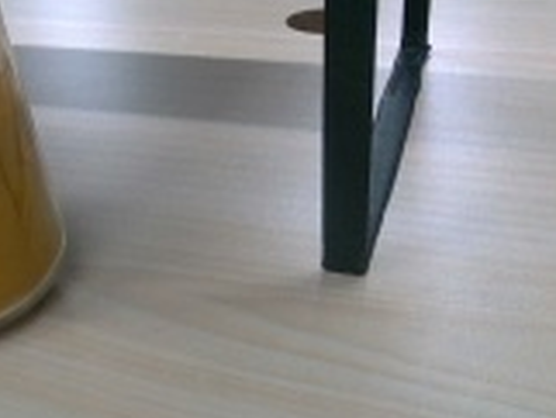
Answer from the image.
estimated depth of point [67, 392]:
11.7 cm.
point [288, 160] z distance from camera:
18.6 cm.
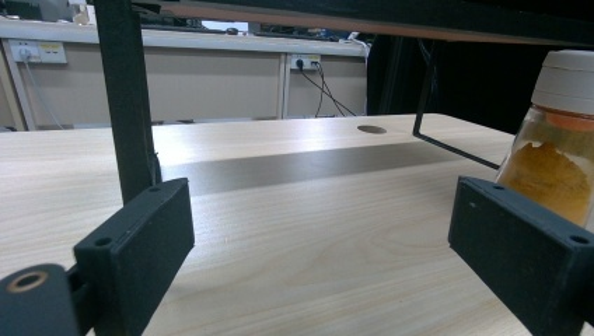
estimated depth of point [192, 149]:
39.8 cm.
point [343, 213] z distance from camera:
27.0 cm.
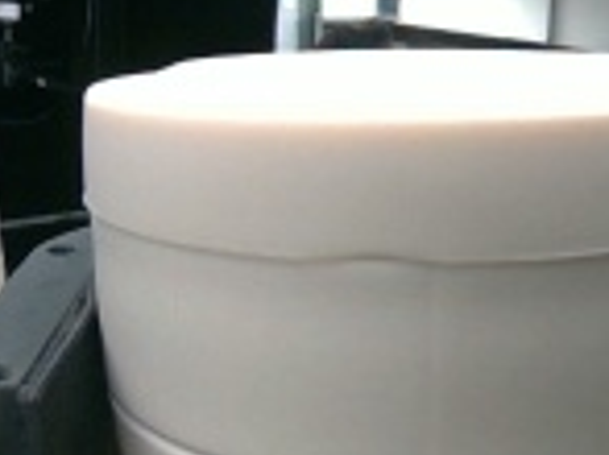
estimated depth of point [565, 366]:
6.7 cm.
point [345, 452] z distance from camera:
6.7 cm.
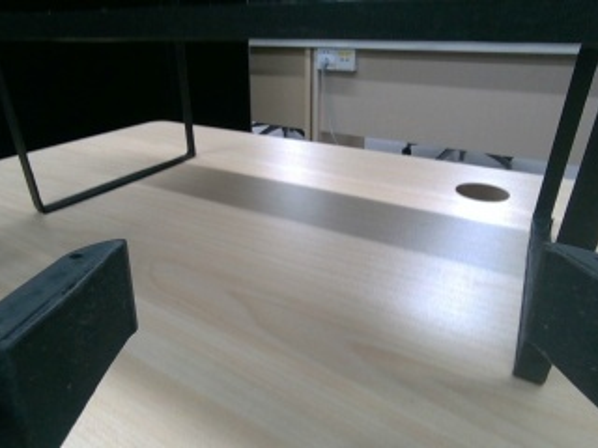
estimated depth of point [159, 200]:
41.1 cm.
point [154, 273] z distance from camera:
29.1 cm.
